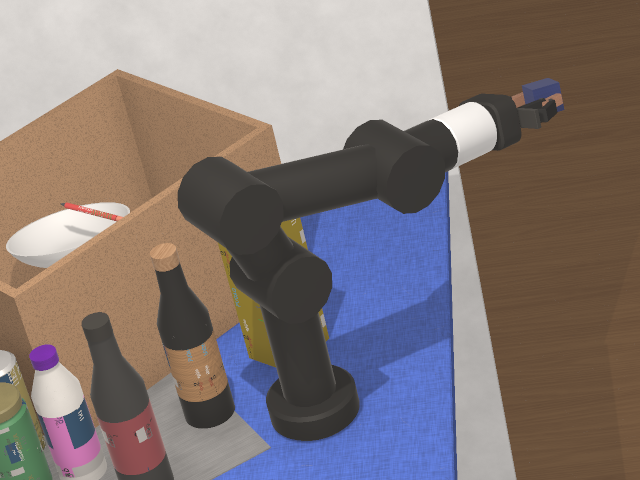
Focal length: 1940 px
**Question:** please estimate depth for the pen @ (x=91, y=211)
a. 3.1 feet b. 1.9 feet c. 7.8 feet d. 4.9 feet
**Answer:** c. 7.8 feet

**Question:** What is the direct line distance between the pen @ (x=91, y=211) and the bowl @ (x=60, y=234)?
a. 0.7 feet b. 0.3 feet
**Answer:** b. 0.3 feet

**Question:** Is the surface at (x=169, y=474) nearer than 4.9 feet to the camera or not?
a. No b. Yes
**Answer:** a. No

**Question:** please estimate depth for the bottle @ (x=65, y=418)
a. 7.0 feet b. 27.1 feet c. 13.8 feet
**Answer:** a. 7.0 feet

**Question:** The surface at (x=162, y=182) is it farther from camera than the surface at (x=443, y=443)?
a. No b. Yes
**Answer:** b. Yes

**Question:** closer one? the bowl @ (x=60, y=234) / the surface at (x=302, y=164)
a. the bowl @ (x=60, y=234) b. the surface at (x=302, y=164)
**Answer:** b. the surface at (x=302, y=164)

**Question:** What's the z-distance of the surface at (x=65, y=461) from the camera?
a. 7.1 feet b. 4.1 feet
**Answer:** a. 7.1 feet

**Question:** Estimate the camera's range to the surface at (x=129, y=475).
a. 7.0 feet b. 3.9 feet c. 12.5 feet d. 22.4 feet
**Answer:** a. 7.0 feet

